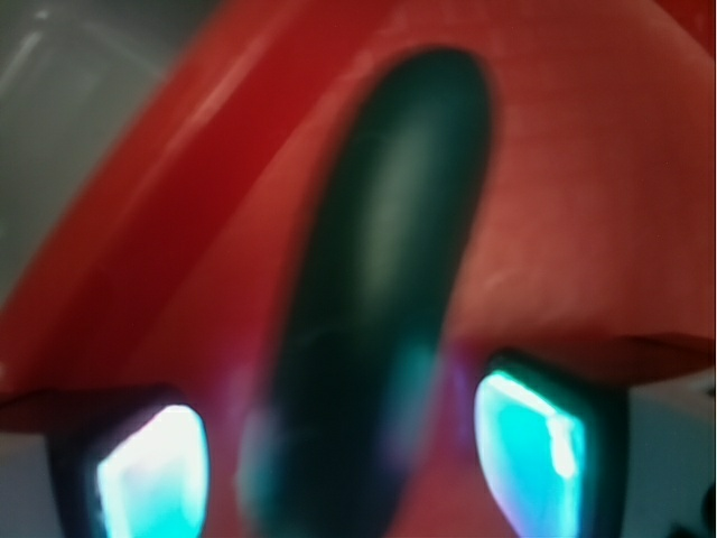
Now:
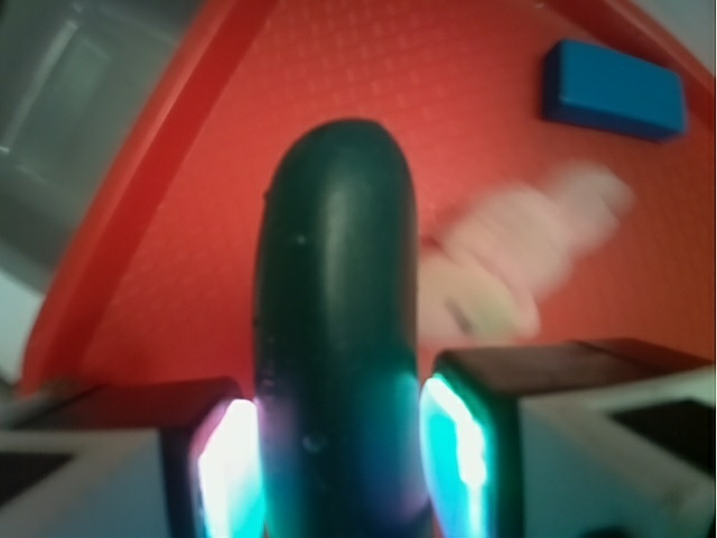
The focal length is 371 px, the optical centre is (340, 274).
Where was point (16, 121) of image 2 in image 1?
out of view
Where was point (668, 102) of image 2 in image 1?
out of view
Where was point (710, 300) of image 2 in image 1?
out of view
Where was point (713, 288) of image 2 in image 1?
out of view
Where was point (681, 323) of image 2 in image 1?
out of view
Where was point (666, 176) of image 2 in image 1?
out of view
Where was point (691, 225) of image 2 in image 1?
out of view
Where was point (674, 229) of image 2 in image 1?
out of view
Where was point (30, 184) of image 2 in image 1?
out of view
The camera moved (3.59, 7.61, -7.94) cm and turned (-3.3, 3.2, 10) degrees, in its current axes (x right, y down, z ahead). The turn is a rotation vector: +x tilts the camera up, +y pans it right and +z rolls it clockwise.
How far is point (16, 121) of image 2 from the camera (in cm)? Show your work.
In image 1: out of view, so can't triangulate
Estimated depth: about 17.5 cm
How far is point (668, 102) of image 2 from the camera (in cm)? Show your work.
In image 1: out of view, so can't triangulate
Estimated depth: about 14.1 cm
